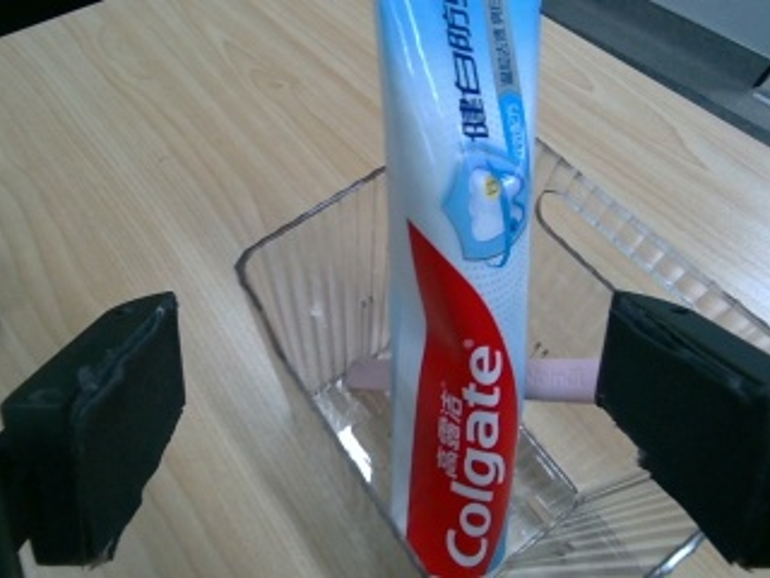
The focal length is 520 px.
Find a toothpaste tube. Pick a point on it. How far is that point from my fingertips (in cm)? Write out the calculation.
Where the fingertips would meet: pixel (386, 328), depth ≈ 11.2 cm
Toothpaste tube: pixel (458, 44), depth ≈ 12.7 cm
Forward = object depth - fingertip depth = 12.7 - 11.2 = 1.5 cm
Right of the fingertips ≈ 1.9 cm
Down from the fingertips ≈ -6.8 cm
Straight-line distance = sqrt(forward^2 + right^2 + down^2) = sqrt(1.5^2 + 1.9^2 + (-6.8)^2) = 7.2 cm
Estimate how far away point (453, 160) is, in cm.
12.8
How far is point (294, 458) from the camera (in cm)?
21.3
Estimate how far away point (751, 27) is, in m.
1.23
